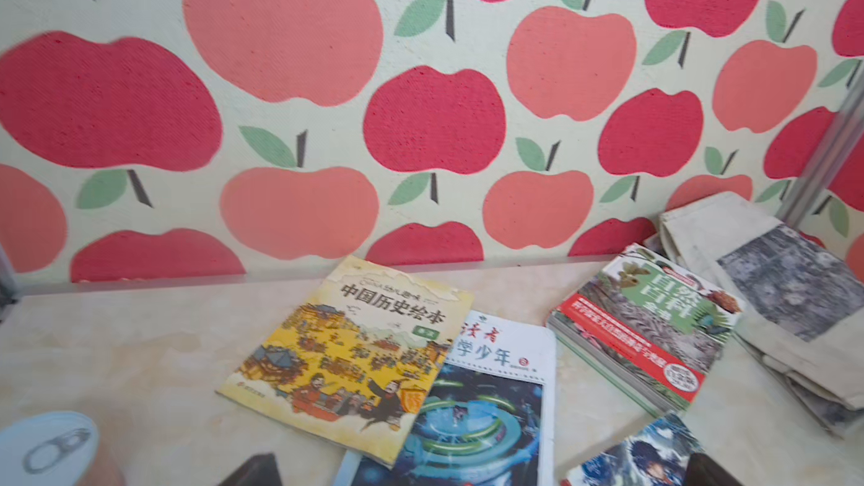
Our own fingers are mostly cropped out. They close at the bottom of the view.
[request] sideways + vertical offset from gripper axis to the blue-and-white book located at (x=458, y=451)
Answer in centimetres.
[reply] 2.1 left / 25.3 down
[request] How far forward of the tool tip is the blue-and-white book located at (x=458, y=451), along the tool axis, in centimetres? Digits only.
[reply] 19.7
